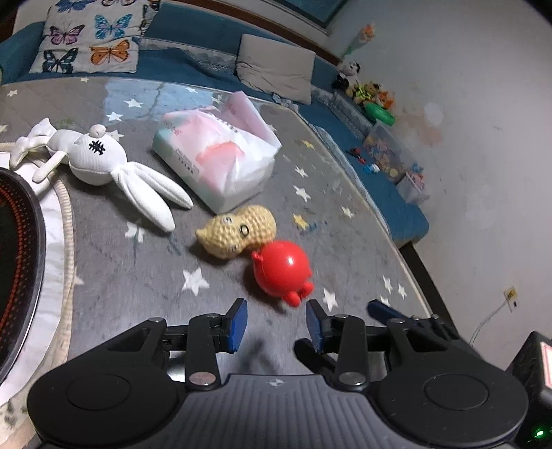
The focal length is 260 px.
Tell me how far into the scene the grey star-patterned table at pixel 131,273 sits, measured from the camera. 17.9 centimeters
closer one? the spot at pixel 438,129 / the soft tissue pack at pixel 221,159 the soft tissue pack at pixel 221,159
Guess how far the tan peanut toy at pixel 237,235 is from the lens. 20.7 centimeters
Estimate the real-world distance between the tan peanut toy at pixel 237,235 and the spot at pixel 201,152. 9.2 centimeters
